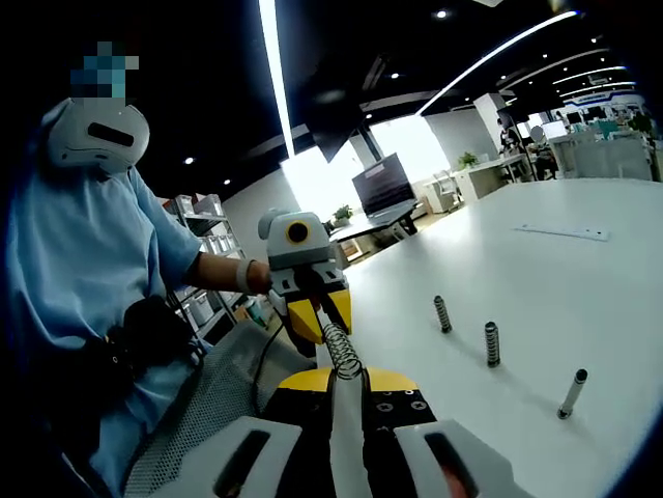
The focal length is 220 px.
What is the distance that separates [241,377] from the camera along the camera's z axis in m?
0.257

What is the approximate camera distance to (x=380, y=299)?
0.495 m

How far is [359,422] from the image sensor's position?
209 millimetres

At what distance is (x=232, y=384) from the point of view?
23.5 cm

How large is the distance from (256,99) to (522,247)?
3318 mm

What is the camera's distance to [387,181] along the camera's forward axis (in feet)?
3.249

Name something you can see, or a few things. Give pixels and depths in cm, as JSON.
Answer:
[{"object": "spring", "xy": [341, 350], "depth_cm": 12.9}]

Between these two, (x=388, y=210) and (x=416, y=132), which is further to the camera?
(x=416, y=132)

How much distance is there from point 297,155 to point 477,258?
15.928 feet

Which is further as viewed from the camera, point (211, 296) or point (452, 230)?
point (211, 296)

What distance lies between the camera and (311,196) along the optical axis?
452.0 centimetres

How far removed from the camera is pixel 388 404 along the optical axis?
0.238ft

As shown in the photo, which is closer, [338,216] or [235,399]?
[235,399]

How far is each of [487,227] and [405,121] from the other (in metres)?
5.139

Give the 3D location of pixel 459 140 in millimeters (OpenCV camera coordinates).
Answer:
(2933, -3082, 4251)

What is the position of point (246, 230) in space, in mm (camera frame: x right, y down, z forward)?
(-2116, -752, 4523)

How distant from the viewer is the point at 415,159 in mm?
4418

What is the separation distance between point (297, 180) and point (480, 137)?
190.51 inches
